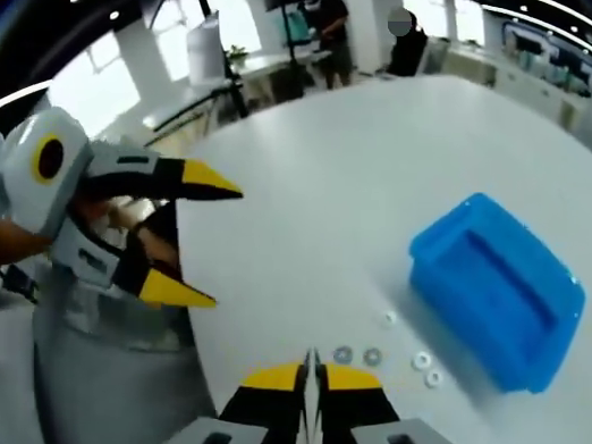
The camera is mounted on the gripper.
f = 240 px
Is it the case that the surface at (219,329) lies farther from the camera than the surface at (451,303)?
Answer: Yes
Distance, the blue container at (499,291) to the surface at (282,292) (mm)? Reply in plain English.
Answer: Straight-line distance, the blue container at (499,291) to the surface at (282,292): 230 mm.
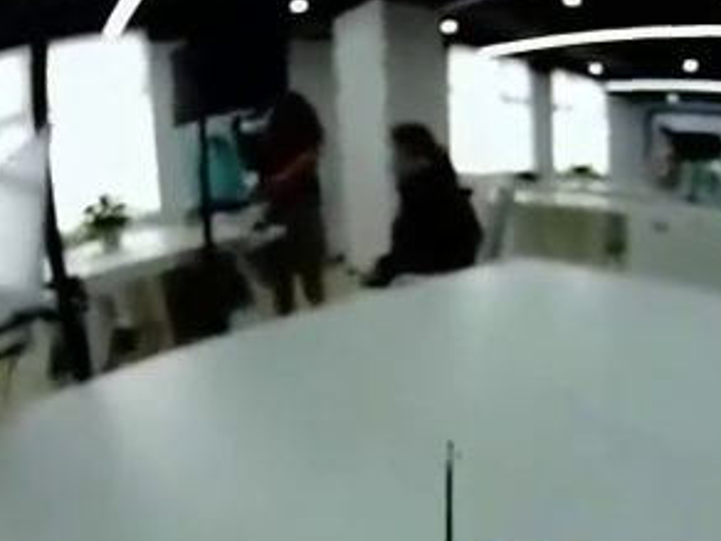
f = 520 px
Is it the case that the surface at (374,342) lies farther from the camera than the surface at (403,55)?
Answer: No
Distance, the surface at (403,55) to the surface at (354,117) (mm)? Reply in plain English.
Answer: Straight-line distance, the surface at (403,55) to the surface at (354,117): 662 mm.
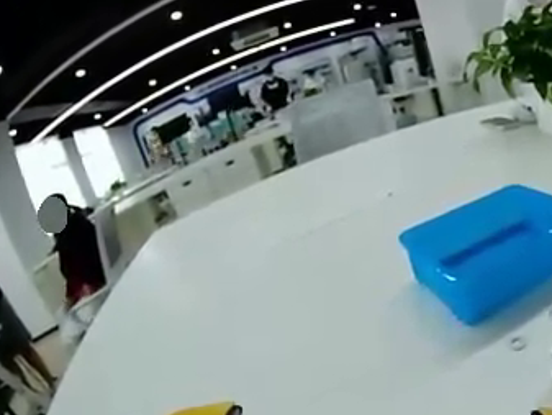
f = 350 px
Is it the case that the container at (493,246) lies farther from the camera than the surface at (153,54)?
Answer: No
Distance, the surface at (290,383) to the container at (493,246) (mm)? Reply in plain English.
Answer: Straight-line distance, the surface at (290,383) to the container at (493,246): 262 mm.
